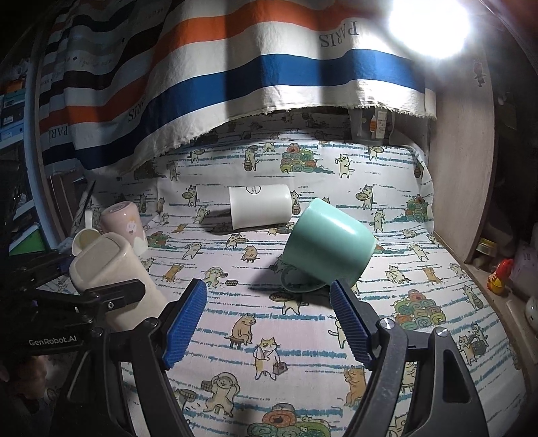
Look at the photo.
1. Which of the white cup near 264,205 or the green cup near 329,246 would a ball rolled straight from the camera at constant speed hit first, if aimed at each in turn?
the green cup
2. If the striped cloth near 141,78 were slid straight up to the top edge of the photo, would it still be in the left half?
yes
